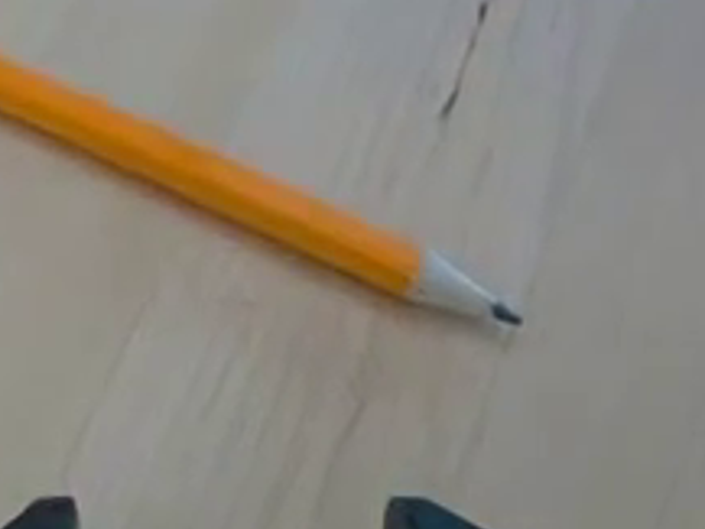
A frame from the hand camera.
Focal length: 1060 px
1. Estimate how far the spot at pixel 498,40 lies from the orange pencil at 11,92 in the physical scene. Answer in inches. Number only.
2.9
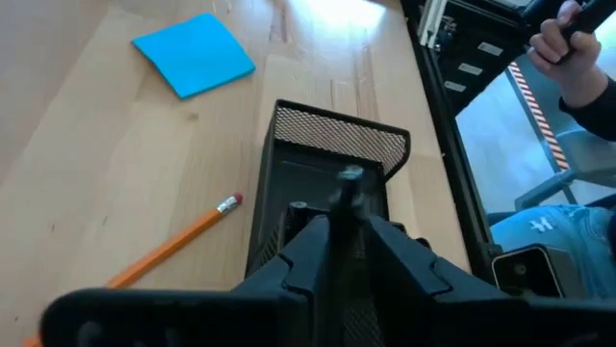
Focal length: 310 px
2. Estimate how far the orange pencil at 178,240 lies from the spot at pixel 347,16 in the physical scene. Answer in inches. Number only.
13.9
